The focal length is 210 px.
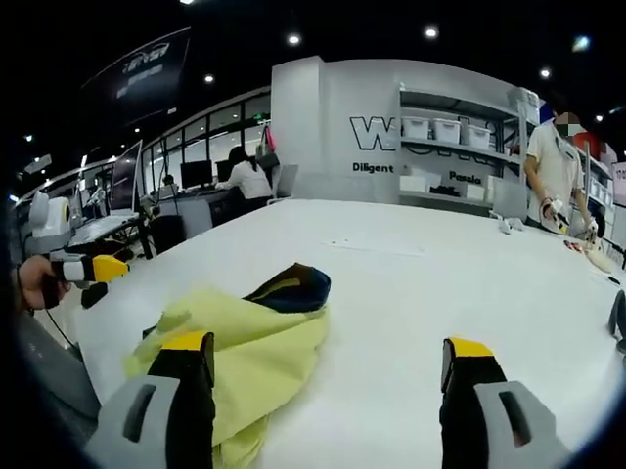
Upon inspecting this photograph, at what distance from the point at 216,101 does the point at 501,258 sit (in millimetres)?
4798

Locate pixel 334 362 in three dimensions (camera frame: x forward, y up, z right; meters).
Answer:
(0.205, -0.133, 0.011)

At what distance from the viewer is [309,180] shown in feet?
4.008

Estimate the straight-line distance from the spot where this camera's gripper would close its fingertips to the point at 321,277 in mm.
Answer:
100

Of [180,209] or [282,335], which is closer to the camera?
[282,335]

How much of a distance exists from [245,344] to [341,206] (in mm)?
856

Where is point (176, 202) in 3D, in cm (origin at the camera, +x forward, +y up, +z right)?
(199.9, 50.2, -177.9)

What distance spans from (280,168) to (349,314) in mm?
2601

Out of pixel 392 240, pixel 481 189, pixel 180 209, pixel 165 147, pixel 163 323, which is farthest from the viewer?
pixel 165 147

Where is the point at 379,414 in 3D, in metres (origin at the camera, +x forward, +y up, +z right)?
(0.139, -0.160, 0.051)

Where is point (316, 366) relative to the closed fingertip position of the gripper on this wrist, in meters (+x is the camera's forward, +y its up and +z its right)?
(0.071, -0.079, -0.020)

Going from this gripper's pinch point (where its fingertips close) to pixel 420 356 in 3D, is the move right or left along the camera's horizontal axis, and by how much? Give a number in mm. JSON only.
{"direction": "right", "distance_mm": 103}

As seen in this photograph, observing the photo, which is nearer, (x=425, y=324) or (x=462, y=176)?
(x=425, y=324)

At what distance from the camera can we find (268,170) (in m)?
2.481

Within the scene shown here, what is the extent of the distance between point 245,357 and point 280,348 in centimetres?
3.9

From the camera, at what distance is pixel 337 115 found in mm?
2404

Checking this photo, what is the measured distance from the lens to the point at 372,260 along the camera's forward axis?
44.5cm

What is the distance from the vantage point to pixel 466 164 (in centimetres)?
210.2

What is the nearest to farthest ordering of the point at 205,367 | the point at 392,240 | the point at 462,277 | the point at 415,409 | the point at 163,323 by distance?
the point at 205,367, the point at 415,409, the point at 163,323, the point at 462,277, the point at 392,240

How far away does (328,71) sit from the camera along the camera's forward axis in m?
2.191

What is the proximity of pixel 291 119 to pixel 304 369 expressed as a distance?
2.851 metres

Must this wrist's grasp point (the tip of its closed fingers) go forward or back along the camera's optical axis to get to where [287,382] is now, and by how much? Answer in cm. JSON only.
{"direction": "forward", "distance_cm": 3.5}

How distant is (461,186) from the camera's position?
194.6cm

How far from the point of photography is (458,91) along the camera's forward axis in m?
1.750

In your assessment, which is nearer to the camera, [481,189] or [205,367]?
[205,367]

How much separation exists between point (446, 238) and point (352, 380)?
0.536m

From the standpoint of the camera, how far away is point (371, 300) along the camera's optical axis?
12.35 inches
